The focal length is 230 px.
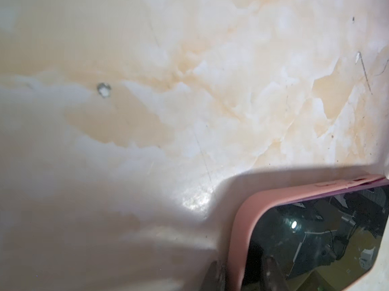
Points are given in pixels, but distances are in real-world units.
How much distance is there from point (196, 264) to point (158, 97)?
0.063 meters

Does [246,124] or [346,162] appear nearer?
[246,124]

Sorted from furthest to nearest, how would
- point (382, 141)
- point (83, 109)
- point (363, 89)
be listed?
point (382, 141) > point (363, 89) > point (83, 109)

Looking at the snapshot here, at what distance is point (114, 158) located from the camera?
7.4 centimetres

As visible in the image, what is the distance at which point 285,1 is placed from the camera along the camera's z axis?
3.69 inches

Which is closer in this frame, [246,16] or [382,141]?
[246,16]

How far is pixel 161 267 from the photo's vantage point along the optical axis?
3.40 inches

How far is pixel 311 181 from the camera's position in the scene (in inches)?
4.71

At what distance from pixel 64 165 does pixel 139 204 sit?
0.078 ft

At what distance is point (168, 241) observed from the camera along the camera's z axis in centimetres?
8.6

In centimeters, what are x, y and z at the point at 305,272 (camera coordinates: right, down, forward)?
(5.9, 6.2, 10.9)

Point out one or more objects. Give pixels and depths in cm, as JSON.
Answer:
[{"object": "pink phone case", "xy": [237, 232], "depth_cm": 9.2}]

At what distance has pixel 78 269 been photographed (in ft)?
0.246

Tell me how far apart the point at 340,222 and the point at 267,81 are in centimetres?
9.1

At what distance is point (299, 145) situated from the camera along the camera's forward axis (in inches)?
4.36

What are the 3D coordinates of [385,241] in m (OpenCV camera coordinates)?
(0.184, 0.088, 0.185)

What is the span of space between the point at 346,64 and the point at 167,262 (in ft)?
0.448

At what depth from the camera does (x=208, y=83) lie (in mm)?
84
